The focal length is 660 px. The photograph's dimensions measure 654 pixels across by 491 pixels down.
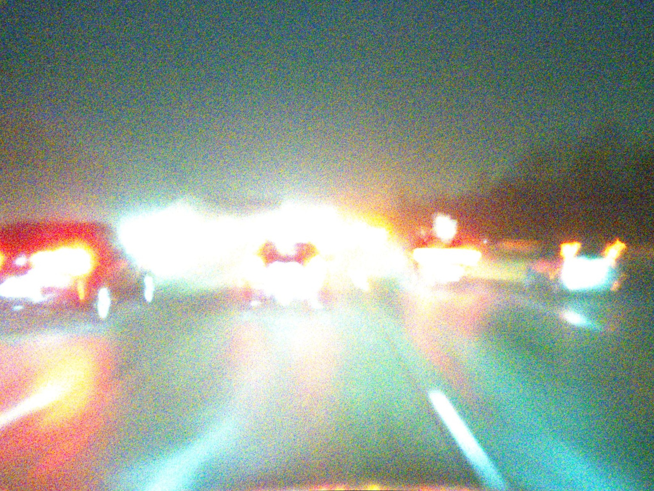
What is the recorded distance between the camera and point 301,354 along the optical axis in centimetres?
816

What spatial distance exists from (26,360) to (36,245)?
4.97 feet

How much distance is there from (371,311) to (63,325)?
5.54 metres

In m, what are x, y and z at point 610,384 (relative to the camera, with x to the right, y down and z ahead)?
(2.92, 1.36, 6.68)

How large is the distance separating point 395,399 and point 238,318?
5.66m

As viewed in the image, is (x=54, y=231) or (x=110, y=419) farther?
(x=54, y=231)

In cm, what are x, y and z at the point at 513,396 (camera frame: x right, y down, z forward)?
(173, 133, 606)

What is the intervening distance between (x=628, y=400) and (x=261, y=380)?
3.57m

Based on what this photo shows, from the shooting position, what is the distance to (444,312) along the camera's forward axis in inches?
477

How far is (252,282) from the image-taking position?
1143 cm

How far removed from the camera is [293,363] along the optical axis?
24.6 feet

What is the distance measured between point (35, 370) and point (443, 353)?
463cm

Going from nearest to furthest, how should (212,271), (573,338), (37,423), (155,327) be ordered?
(37,423), (573,338), (155,327), (212,271)

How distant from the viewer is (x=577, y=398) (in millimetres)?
6031

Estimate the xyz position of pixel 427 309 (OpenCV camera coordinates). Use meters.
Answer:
(1.95, 1.19, 12.69)

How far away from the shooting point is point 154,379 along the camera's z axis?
6.82 metres

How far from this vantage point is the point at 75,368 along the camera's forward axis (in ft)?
23.9

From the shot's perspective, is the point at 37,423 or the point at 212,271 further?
the point at 212,271

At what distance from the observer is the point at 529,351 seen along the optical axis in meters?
8.47

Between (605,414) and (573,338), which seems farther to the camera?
(573,338)

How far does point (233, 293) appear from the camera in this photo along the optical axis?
1143 cm

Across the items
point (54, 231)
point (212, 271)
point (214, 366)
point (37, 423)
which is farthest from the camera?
point (212, 271)

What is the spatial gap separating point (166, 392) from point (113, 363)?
1.56m
